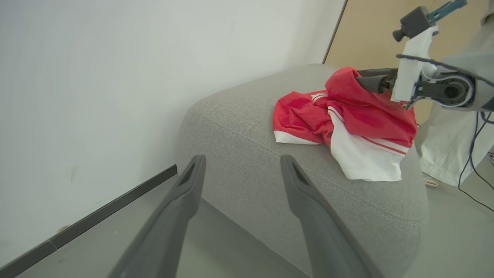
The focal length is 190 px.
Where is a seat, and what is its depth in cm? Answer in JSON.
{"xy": [239, 127], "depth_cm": 38.3}
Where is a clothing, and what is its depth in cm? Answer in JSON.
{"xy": [305, 116], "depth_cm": 33.9}
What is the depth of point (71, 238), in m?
0.44
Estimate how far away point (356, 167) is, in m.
0.30
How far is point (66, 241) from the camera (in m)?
0.43
